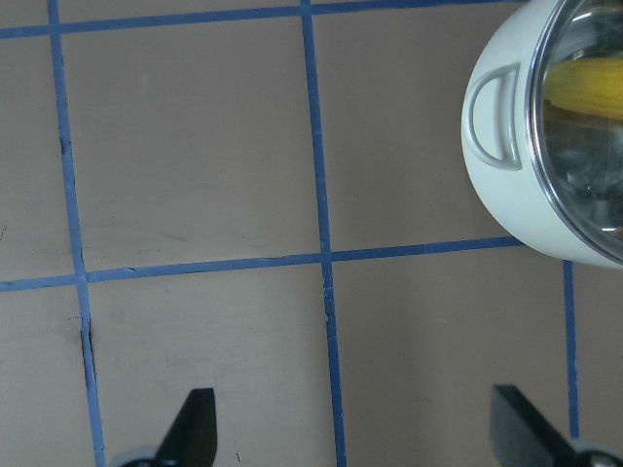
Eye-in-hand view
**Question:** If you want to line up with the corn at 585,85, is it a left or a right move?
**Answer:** right

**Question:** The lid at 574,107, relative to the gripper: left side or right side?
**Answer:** right

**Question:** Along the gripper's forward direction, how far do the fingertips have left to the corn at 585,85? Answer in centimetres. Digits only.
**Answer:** 20.8

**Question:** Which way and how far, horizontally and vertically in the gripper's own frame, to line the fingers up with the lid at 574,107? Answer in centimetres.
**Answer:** 20.2 to the right and 14.0 up

